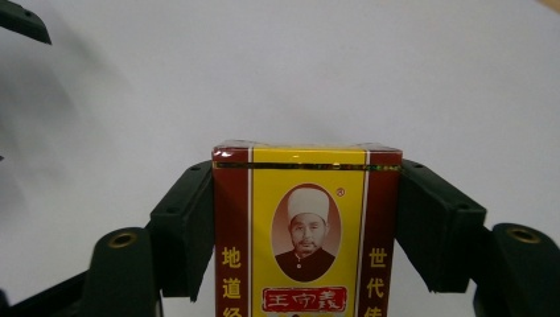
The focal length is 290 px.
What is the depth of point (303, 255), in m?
0.091
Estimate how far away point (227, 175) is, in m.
0.087
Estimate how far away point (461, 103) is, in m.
0.228
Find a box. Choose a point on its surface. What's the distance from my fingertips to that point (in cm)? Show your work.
Where the fingertips would meet: at (302, 175), depth: about 11.2 cm
Box: at (305, 196), depth: about 8.8 cm
Ahead = object depth - fingertip depth = 8.8 - 11.2 = -2.4 cm
Right of the fingertips: about -0.1 cm
Down from the fingertips: about 0.5 cm
Total distance = sqrt(ahead^2 + right^2 + down^2) = sqrt((-2.4)^2 + (-0.1)^2 + 0.5^2) = 2.5 cm
